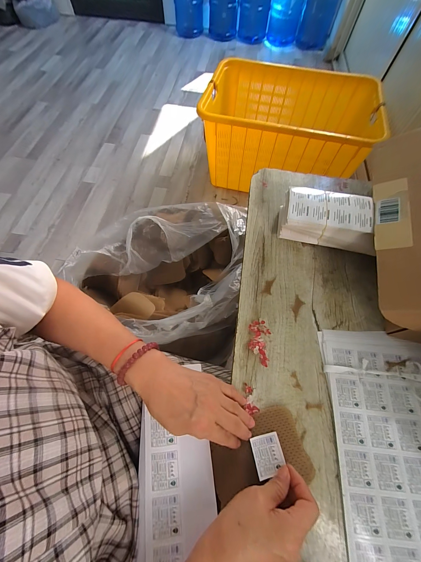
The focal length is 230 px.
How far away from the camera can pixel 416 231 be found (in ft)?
1.12

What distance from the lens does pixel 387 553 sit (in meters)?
0.27

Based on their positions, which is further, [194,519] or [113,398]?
[113,398]

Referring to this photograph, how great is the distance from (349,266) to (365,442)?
0.29 metres

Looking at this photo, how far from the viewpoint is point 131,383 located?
272 millimetres

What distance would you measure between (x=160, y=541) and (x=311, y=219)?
48.1 cm

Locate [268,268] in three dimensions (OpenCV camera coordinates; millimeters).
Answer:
(110, -25, 429)

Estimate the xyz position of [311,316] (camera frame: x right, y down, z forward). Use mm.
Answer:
(176, 62, 392)

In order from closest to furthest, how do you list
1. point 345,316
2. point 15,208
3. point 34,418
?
point 34,418
point 345,316
point 15,208

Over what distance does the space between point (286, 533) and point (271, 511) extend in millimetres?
21

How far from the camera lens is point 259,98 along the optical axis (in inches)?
50.70

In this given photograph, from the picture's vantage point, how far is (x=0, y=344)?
0.19 metres

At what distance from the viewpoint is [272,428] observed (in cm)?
31.5

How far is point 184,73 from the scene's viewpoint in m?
2.11

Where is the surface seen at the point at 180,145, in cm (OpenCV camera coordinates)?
(-18.4, -84.2, 140.6)

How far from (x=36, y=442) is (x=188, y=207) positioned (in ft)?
2.22

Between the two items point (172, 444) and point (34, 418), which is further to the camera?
point (172, 444)

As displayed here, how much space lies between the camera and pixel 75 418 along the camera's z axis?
21.9 centimetres

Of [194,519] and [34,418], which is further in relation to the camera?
[194,519]

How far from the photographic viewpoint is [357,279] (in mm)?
428

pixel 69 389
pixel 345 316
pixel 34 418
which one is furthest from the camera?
pixel 345 316

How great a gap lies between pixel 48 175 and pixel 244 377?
162.9 cm

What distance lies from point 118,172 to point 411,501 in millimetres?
1634
